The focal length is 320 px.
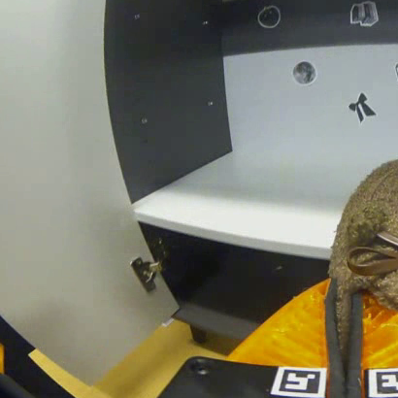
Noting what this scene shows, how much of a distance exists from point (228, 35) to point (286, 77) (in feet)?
0.502

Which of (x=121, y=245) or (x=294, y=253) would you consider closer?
(x=294, y=253)

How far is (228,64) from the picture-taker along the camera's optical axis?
53.7 centimetres

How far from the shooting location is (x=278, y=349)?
94mm

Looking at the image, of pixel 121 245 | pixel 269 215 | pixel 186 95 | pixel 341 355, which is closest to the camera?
pixel 341 355

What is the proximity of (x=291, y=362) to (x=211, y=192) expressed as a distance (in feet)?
1.160

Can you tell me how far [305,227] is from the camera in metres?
0.295

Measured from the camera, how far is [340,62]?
410 mm

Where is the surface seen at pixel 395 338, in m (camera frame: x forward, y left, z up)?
(0.082, -0.059, -0.058)

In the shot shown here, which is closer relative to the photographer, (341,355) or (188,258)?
(341,355)

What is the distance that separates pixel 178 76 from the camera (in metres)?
0.456

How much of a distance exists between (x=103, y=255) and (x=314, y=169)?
34.3cm

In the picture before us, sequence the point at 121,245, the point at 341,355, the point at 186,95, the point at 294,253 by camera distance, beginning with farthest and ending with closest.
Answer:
the point at 186,95 → the point at 121,245 → the point at 294,253 → the point at 341,355

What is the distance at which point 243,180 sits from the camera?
0.458 meters

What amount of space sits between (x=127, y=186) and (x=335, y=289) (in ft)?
1.096

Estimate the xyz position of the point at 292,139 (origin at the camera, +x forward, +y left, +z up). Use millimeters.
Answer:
(530, -167, 122)

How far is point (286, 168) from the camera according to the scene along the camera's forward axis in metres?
0.479

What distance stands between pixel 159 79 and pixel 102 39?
0.123 metres

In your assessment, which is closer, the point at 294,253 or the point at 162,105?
the point at 294,253

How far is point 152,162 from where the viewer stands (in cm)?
44.5

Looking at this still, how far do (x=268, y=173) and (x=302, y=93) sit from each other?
16.8 cm

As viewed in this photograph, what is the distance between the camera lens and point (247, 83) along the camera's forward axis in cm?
53.1

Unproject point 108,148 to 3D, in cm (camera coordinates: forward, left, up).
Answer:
(37.4, 11.7, 6.2)
